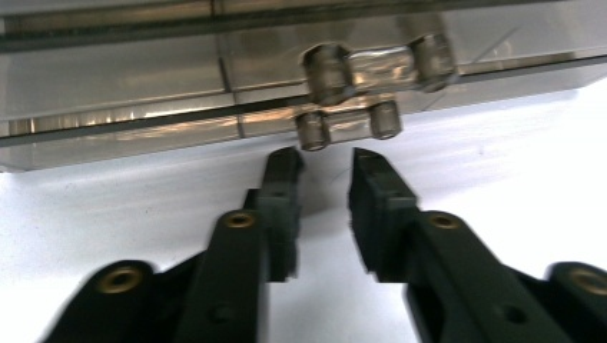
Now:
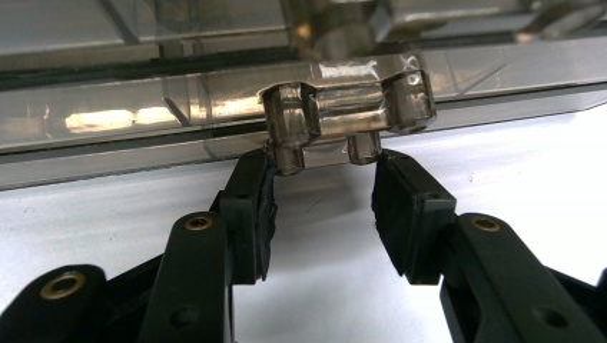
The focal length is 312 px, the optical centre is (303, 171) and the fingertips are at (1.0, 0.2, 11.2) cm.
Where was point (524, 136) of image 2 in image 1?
[530, 112]
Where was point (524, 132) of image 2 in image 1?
[530, 109]
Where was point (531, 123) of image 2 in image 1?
[537, 100]
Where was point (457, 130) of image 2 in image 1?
[467, 107]
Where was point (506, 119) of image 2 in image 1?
[513, 95]
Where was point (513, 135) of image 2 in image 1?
[519, 112]
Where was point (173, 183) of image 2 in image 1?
[204, 162]
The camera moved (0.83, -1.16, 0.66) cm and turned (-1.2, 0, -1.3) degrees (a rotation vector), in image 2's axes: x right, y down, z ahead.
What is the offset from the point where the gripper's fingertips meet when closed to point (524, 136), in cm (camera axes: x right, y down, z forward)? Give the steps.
Same point in image 1: (530, 112)
Lens distortion: small
Without the rotation = (530, 112) rotated by (1.2, 0, 1.3) degrees = (532, 110)
Shift in y = 110 - 136 = -26 px
Pixels from centre = 110 - 171 = -61 px
Depth = (focal length * move down - pixels from centre * move ahead) / shift = (312 * (-1.16) - (-61) * 0.66) / (-26) = (-361.92 - (-40.26)) / (-26) = -321.66 / (-26) = 12.4 cm
Right of the camera = (x - centre x) * depth / focal length = (524 - 303) * 12.4 / 312 = 8.8 cm
Down from the camera = (y - centre y) * depth / focal length = (136 - 171) * 12.4 / 312 = -1.4 cm
From the fingertips = (right, down, depth) - fingertips = (8.8, -1.4, 12.4) - (1.0, 0.2, 11.2) = (7.8, -1.6, 1.2) cm
If I closed now, would that point be between the fingertips? no
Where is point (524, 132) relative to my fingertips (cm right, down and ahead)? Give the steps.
Same point in image 1: (530, 109)
Lens distortion: small
Without the rotation = (530, 109) rotated by (1.2, 0, 1.3) degrees = (532, 107)
Shift in y = 107 - 132 = -25 px
Pixels from centre = 107 - 171 = -64 px
Depth = (focal length * move down - pixels from centre * move ahead) / shift = (312 * (-1.16) - (-64) * 0.66) / (-25) = (-361.92 - (-42.24)) / (-25) = -319.68 / (-25) = 12.8 cm
Right of the camera = (x - centre x) * depth / focal length = (524 - 303) * 12.8 / 312 = 9.1 cm
Down from the camera = (y - centre y) * depth / focal length = (132 - 171) * 12.8 / 312 = -1.6 cm
From the fingertips = (right, down, depth) - fingertips = (9.1, -1.6, 12.8) - (1.0, 0.2, 11.2) = (8.1, -1.8, 1.6) cm
If I closed now, would that point be between the fingertips? no
